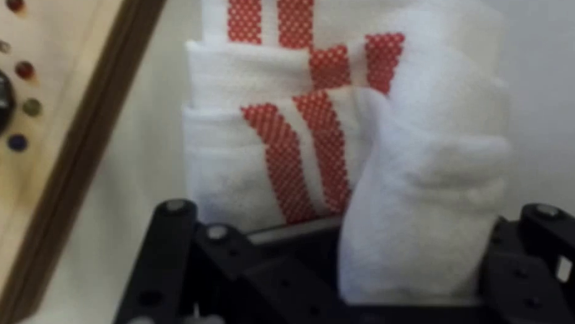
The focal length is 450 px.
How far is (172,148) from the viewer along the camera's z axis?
0.562 feet

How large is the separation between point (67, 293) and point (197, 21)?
11.6 centimetres

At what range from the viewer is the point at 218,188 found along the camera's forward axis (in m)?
0.131

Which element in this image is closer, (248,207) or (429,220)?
(429,220)

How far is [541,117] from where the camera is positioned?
0.160 metres

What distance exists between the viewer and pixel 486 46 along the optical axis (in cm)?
11.8

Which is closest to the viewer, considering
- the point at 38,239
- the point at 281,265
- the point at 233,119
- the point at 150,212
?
the point at 281,265

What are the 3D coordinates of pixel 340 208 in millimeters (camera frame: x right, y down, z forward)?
(16, 14, 140)

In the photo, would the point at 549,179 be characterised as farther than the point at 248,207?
Yes

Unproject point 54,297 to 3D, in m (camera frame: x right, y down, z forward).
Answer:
(-0.091, 0.053, 0.176)

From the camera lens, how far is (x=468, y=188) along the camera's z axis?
4.30 inches

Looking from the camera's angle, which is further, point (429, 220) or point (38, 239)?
point (38, 239)

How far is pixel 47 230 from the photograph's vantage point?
0.154 m

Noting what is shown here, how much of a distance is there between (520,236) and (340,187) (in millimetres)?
52

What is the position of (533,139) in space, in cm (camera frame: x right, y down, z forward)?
(8.5, -0.8, 16.1)

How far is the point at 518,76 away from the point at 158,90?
5.13 inches

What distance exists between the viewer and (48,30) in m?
0.145

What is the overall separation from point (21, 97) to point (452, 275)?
0.140m

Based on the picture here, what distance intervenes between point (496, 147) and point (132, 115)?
0.127 metres

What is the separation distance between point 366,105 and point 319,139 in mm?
17

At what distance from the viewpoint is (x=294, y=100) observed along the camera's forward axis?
0.421 ft

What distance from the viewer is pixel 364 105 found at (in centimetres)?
12.7

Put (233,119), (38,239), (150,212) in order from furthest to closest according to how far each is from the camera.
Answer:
(150,212) → (38,239) → (233,119)
